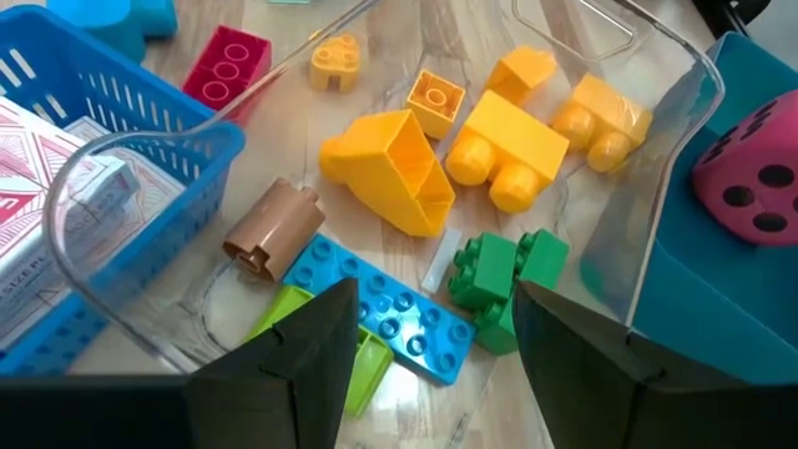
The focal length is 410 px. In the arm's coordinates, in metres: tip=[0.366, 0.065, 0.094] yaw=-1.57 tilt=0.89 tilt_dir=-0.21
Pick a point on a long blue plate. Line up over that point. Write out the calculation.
Long blue plate: at (379, 309)
Going straight down, the gripper lands at: (376, 357)
Offset right in the picture ≈ 0.003 m
Offset up in the picture ≈ 0.025 m
Picture right, in the arm's axes = (cos(yaw), sin(yaw)) = (cos(-1.57), sin(-1.57)) = (0.001, -1.000)
Picture up, in the arm's axes = (-sin(yaw), cos(yaw)) = (1.000, 0.001)
Move = offset right × picture right + offset up × picture up = 0.003 × (0.001, -1.000) + 0.025 × (1.000, 0.001) = (0.025, -0.003) m
Goal = tip + move = (0.366, 0.065) + (0.025, -0.003) = (0.391, 0.062) m
Distance to move = √(0.025² + (-0.003)²) = 0.025 m
Already lined up (within 0.02 m)? 0.025 ≥ 0.02, so no
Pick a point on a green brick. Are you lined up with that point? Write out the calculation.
Green brick: at (500, 286)
Going straight down, the gripper lands at: (376, 357)
Offset right in the picture ≈ 0.059 m
Offset up in the picture ≈ 0.036 m
Picture right, in the arm's axes = (cos(yaw), sin(yaw)) = (cos(-1.57), sin(-1.57)) = (0.001, -1.000)
Picture up, in the arm's axes = (-sin(yaw), cos(yaw)) = (1.000, 0.001)
Move = offset right × picture right + offset up × picture up = 0.059 × (0.001, -1.000) + 0.036 × (1.000, 0.001) = (0.036, -0.059) m
Goal = tip + move = (0.366, 0.065) + (0.036, -0.059) = (0.402, 0.006) m
Distance to move = √(0.036² + (-0.059)²) = 0.069 m
Lined up (within 0.02 m)? 0.069 ≥ 0.02, so no
